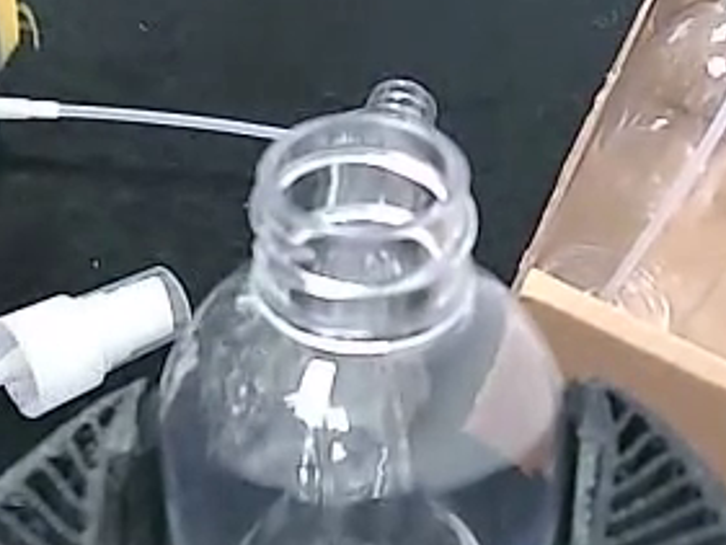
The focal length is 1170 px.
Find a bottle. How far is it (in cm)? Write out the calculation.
Location: (360, 406)
Endpoints: (164, 464), (554, 464)
Size in the image = 554 − 164 = 390 px
Real size ≈ 3.8 cm
Depth = focal length × real size ÷ size in the image = 1170 × 3.8 ÷ 390 = 11.4 cm
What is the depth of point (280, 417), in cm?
10.8
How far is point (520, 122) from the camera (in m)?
0.365
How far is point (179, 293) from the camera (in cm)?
28.5
